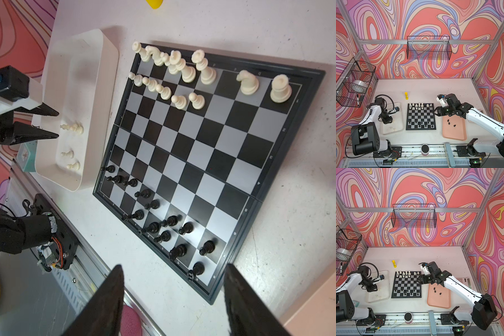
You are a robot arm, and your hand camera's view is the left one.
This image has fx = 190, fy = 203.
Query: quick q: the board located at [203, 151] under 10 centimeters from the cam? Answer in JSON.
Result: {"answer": false}
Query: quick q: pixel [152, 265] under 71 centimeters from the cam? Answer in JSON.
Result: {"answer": true}
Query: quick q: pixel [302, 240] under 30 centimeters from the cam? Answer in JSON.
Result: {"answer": true}
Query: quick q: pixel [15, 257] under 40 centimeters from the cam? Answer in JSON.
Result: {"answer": false}
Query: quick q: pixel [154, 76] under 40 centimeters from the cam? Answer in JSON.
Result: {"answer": true}
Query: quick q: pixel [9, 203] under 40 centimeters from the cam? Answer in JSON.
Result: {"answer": false}
